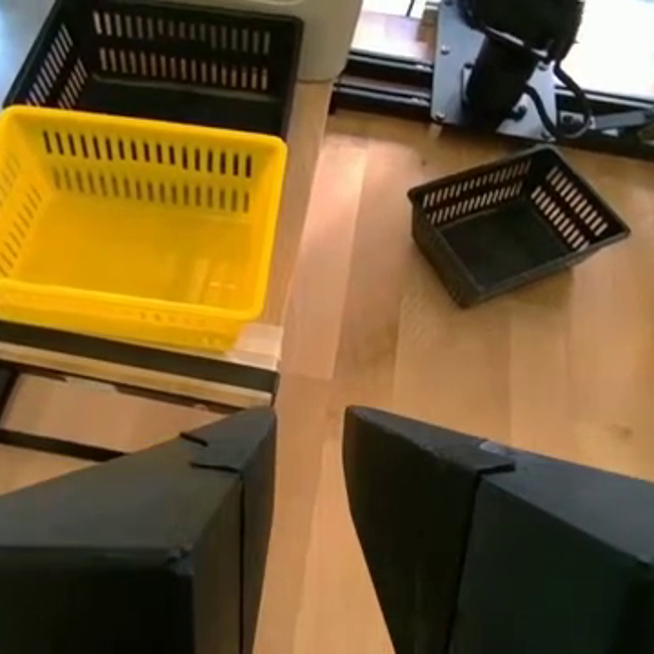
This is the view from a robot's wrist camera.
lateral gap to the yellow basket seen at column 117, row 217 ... left 0.10 m
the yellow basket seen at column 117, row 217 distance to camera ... 0.36 m
